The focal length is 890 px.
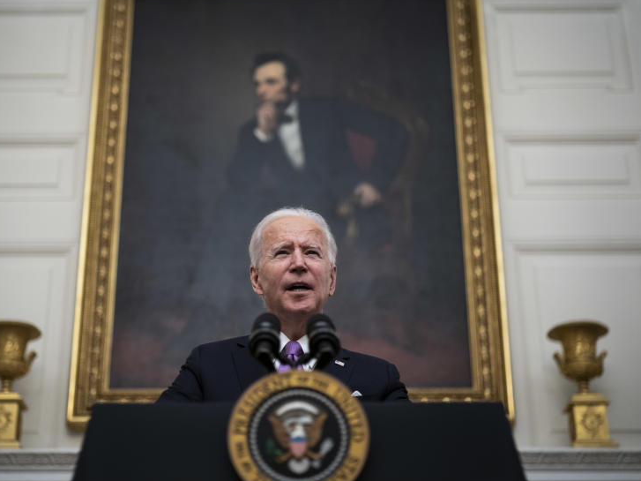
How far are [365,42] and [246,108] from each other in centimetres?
93

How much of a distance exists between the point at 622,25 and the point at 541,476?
3.15m

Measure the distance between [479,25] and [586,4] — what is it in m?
0.80

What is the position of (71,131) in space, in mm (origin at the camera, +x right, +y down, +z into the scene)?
(-1583, -691, 5617)

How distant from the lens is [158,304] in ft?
17.0

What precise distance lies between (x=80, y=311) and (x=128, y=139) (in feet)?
3.81

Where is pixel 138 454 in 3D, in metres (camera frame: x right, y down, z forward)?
(-0.32, 0.38, 1.57)

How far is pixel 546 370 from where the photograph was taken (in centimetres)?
511

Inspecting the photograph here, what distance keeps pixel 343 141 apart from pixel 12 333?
2279 millimetres

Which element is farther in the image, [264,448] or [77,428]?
[77,428]

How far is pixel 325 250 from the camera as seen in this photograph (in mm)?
2764

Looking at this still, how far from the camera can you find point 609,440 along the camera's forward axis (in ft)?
15.3

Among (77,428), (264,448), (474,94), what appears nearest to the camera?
(264,448)

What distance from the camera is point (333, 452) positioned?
5.02 feet

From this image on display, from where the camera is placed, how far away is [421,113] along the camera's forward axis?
568 centimetres

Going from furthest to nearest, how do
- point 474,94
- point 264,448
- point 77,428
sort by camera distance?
1. point 474,94
2. point 77,428
3. point 264,448

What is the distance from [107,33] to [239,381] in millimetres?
4029

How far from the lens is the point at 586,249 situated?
5393 millimetres

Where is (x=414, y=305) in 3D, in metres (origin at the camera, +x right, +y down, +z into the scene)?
(0.55, 0.38, 5.21)

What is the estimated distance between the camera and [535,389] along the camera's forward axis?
5.07 meters

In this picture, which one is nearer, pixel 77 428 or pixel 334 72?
pixel 77 428

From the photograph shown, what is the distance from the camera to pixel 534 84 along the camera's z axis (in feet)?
19.2

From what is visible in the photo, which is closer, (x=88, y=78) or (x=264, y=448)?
(x=264, y=448)
